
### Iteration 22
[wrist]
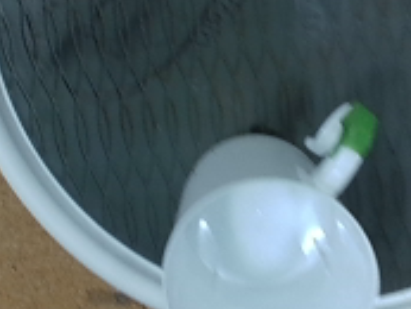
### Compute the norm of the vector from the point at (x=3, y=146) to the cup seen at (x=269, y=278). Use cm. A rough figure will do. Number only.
13

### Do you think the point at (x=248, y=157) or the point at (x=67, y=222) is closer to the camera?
point at (x=248, y=157)

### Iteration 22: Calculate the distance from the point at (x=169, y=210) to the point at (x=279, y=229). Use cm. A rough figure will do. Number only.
6

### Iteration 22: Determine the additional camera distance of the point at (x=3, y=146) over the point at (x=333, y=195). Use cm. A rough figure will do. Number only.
6


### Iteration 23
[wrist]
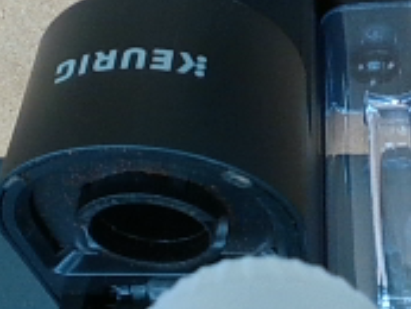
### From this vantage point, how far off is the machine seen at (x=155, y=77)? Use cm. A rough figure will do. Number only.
25

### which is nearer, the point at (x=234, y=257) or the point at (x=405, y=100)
point at (x=234, y=257)

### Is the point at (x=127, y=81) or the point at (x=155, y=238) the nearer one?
point at (x=127, y=81)

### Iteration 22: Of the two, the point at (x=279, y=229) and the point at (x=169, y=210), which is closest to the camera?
point at (x=279, y=229)


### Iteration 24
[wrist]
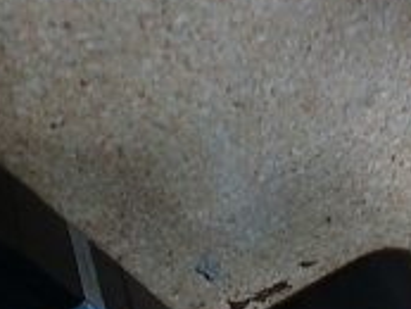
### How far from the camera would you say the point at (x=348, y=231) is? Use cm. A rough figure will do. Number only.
24

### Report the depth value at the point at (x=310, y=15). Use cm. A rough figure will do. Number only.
18

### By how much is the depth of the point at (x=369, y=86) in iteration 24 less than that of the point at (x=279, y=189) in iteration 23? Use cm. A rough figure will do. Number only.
5

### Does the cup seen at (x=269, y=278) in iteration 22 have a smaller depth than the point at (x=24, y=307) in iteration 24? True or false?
false

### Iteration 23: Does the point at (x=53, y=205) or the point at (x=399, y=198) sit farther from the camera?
point at (x=399, y=198)

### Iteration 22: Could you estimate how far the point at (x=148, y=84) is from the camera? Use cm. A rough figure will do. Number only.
31

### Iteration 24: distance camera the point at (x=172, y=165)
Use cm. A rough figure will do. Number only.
19

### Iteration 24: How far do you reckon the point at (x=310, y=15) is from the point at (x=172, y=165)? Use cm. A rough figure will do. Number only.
5

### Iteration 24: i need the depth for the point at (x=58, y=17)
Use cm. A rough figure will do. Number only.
15

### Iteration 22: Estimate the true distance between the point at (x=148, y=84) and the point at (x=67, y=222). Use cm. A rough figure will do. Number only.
7

